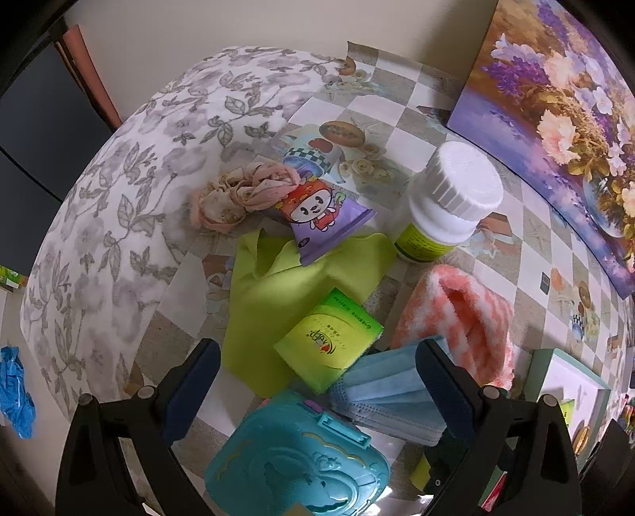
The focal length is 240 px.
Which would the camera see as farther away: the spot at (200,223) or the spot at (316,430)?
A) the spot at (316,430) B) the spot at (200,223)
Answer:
B) the spot at (200,223)
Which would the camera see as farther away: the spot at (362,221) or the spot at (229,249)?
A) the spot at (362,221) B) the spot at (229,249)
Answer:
B) the spot at (229,249)
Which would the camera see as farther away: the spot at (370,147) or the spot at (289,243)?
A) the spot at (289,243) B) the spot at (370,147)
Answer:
B) the spot at (370,147)
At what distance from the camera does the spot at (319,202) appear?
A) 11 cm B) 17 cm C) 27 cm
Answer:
B) 17 cm
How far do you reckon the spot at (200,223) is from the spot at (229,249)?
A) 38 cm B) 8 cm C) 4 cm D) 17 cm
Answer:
C) 4 cm
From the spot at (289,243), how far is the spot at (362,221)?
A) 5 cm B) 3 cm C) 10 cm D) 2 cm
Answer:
A) 5 cm
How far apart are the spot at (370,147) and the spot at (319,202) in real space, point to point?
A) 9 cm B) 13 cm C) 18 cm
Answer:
B) 13 cm
